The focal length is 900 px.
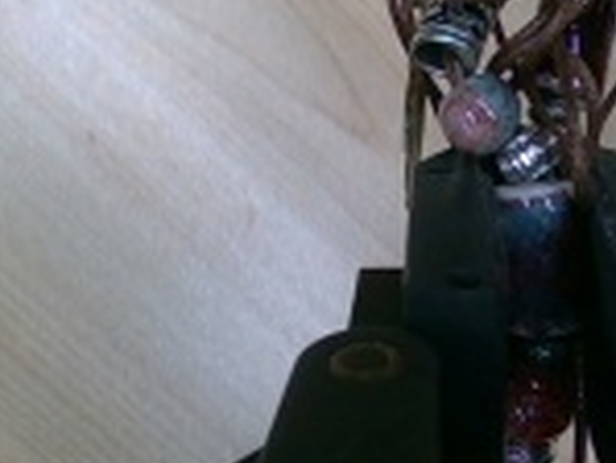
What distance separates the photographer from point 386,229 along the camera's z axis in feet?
0.588

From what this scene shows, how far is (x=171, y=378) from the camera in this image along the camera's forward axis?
193 millimetres

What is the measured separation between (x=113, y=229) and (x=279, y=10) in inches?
2.18

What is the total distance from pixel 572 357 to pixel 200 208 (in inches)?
4.19

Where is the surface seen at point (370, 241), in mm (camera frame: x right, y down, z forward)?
(13, 2, 180)

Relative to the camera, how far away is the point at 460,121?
0.092 m

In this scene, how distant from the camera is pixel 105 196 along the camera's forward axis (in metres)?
0.189

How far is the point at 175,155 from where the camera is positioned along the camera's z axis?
18.5 centimetres

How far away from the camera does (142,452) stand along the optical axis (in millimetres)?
197

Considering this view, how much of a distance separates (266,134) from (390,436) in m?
0.122

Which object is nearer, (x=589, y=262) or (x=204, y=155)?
(x=589, y=262)

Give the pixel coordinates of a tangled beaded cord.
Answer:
[514, 22]

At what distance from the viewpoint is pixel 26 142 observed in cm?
19.0

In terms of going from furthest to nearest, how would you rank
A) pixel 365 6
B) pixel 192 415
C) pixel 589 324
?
pixel 192 415 > pixel 365 6 > pixel 589 324

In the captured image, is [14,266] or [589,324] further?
[14,266]

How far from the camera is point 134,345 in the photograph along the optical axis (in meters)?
0.193

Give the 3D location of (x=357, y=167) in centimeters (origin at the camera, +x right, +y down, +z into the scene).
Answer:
(1.0, -1.3, 17.8)
